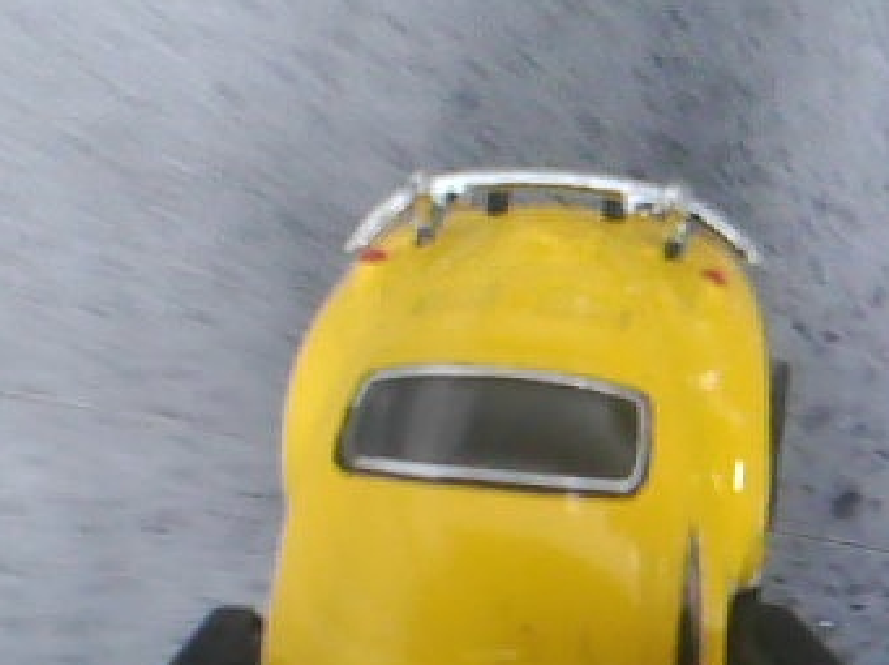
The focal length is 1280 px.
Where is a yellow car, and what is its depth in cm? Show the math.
Location: (527, 455)
Edge pixels: (268, 615), (724, 648)
Apparent size = sqrt((724 - 268)**2 + (648 - 615)**2) = 457 px
True size ~ 3.7 cm
Distance from the camera = focal length * true size / apparent size = 1280 * 3.7 / 457 = 10.4 cm
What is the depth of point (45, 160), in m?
0.233
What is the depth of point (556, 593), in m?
0.101
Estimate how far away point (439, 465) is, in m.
0.105
